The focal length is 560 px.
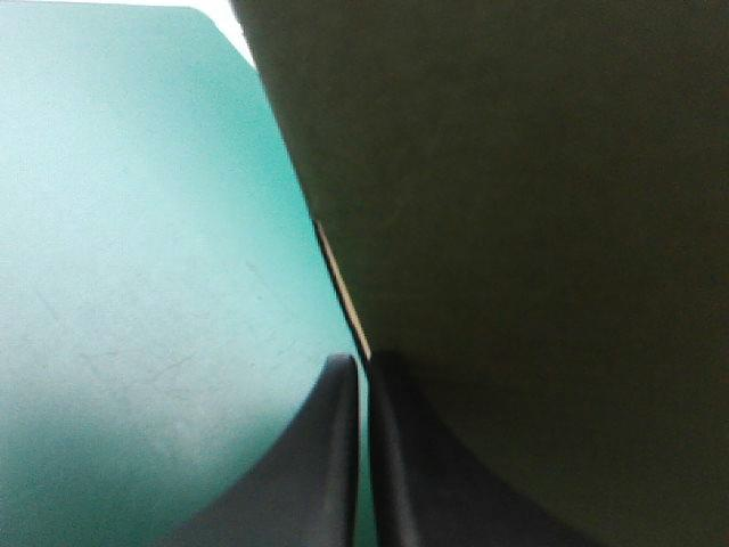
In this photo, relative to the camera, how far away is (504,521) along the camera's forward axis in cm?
6.2

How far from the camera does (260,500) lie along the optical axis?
6.7cm

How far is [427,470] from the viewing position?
7.4cm

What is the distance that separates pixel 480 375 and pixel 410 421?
2.6 cm

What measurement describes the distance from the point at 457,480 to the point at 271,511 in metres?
0.023

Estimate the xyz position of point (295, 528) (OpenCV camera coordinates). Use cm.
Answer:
(-0.7, 3.0, 6.1)

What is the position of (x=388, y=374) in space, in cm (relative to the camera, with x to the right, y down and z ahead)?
(0.5, 2.4, 10.3)

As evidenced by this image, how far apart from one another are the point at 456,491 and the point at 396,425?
0.018m

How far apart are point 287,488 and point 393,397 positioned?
2.9 cm

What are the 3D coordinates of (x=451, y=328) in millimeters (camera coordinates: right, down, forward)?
(17, 15, 104)

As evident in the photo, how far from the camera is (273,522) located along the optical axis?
0.062 meters

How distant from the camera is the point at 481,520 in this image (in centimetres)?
6.2

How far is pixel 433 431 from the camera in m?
0.085

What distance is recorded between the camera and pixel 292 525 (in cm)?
6.1

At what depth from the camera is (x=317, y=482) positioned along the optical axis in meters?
0.072

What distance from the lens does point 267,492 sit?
0.069m

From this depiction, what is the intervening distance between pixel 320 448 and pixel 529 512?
0.029 meters
